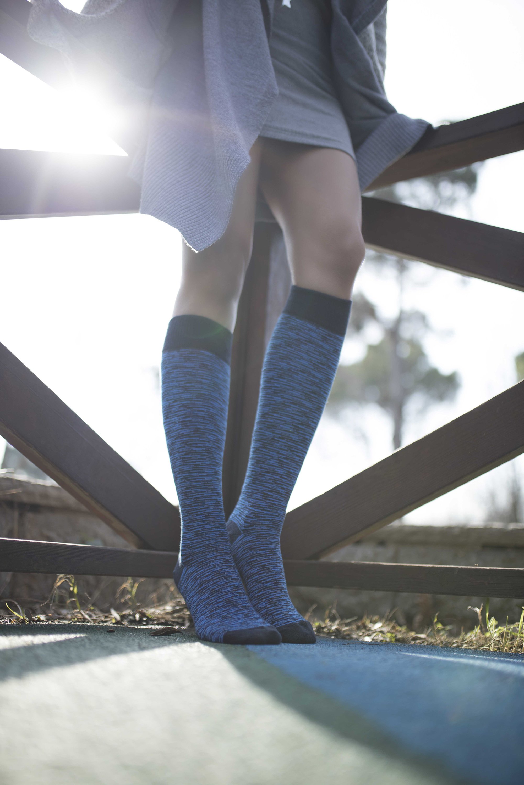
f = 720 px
From the camera, how far is the blue knee high sock seen at (284, 447)? Report lengths in centimetres. Answer: 86.7
From the camera, how far is pixel (265, 294)? Report lengths in centimetres. Answer: 128.0
From the camera, how far is the sock black cuff seen at (199, 336)? Report lengths in centimetres. Answer: 93.1
From the camera, how far is pixel (198, 404)? Report lengths in centimetres. Answer: 88.6
From the camera, how far is pixel (348, 5)? Report lengths in centimetres. Answer: 102.8
From the camera, how far is pixel (201, 305)? Report lengths in centimetres. Answer: 95.1
